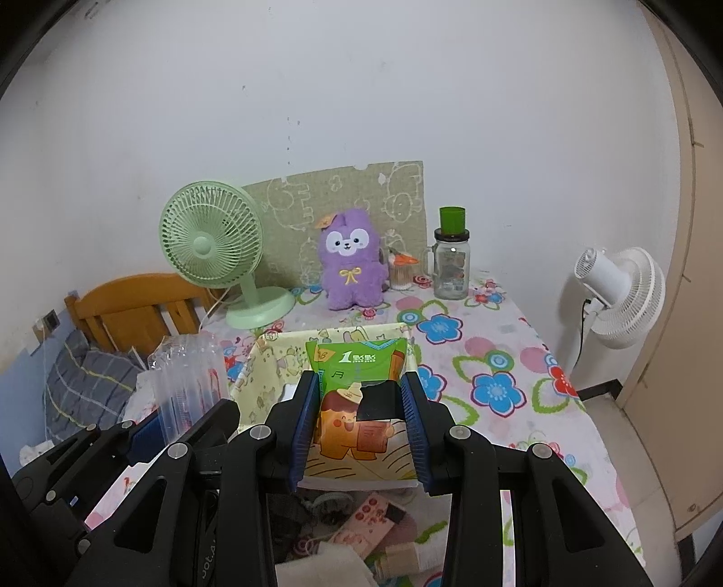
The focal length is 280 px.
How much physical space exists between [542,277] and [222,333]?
84.9 cm

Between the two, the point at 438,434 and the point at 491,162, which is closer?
the point at 438,434

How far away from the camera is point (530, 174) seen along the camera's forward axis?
0.538 meters

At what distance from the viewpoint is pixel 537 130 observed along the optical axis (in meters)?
0.475

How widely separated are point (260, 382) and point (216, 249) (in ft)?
0.843

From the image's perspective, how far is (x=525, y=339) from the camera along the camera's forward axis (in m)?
0.417

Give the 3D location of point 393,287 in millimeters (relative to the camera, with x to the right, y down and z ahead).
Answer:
(78, -50, 628)

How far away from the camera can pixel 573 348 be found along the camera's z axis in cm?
66.1

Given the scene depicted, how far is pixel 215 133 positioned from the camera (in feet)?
1.679

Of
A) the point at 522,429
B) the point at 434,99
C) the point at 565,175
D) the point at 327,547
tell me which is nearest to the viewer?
the point at 327,547

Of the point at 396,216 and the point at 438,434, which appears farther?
the point at 396,216

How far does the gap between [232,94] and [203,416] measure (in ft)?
2.305

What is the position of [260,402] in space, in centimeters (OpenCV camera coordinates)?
(-11.9, 11.2, 30.7)

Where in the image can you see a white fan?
(624, 294)

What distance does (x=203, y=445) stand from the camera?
0.091 m

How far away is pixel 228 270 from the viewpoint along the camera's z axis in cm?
47.0

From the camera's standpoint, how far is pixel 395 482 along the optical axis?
0.096 metres

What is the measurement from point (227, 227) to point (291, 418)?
0.428 metres
